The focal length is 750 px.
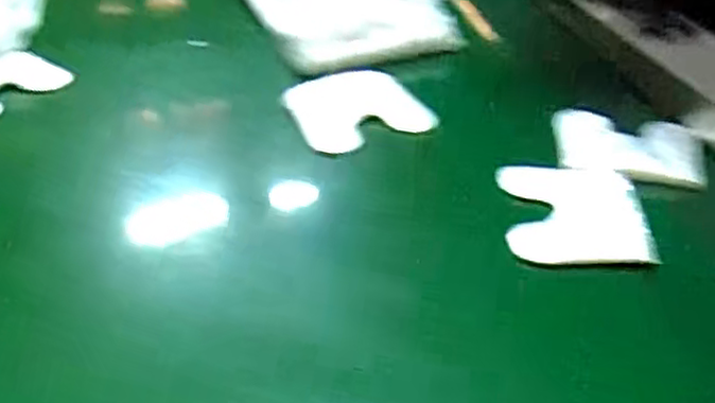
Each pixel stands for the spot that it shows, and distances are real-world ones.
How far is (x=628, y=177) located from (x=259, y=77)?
42.7 centimetres

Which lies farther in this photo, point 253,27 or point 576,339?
point 253,27

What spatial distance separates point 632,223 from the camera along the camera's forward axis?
0.601 metres

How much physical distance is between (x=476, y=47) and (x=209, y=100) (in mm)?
311

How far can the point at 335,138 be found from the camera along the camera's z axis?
695 mm

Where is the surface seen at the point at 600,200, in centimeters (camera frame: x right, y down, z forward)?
(20.2, 0.0, 62.1)

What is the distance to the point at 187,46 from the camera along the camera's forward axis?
848mm

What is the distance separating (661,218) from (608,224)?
8.2 cm

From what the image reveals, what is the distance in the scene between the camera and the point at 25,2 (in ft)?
2.979

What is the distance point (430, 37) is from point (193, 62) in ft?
0.878

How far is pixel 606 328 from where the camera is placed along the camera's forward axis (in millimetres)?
698

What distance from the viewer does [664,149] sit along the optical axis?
0.674 m

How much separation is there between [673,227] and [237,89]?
1.602 ft

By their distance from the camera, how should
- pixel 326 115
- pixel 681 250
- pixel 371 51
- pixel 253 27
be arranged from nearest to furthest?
pixel 681 250, pixel 326 115, pixel 371 51, pixel 253 27

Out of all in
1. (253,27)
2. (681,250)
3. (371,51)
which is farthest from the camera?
(253,27)

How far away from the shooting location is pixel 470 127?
0.883m

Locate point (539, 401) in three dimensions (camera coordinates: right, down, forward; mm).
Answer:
(180, 198, 743)

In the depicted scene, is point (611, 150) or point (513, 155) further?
point (513, 155)

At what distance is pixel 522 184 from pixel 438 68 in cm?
26.9

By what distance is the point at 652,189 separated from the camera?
0.662 m

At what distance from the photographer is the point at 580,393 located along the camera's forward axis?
71.5 cm

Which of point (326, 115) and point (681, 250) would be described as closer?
point (681, 250)

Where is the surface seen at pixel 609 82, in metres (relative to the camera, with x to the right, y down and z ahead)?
(0.274, -0.130, 0.816)
